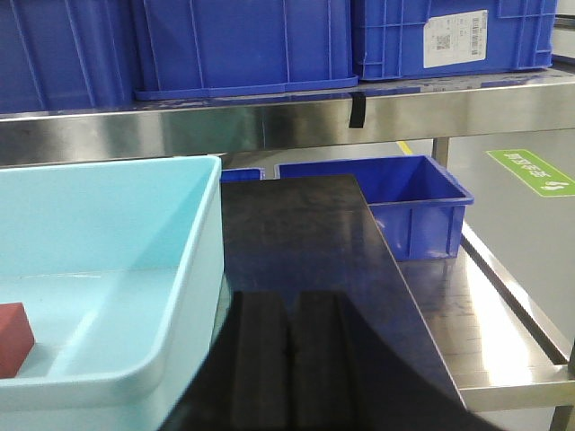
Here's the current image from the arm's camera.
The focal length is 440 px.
the worktop @ (x=305, y=233) range from camera: 0.45 m.
the point at (x=57, y=147) distance from lens: 0.55 m.
the point at (x=429, y=397) or the point at (x=282, y=102) farther away: The point at (x=282, y=102).
the point at (x=202, y=81) depth estimate: 0.70 m.
the tub @ (x=213, y=270) z distance from camera: 0.32 m.
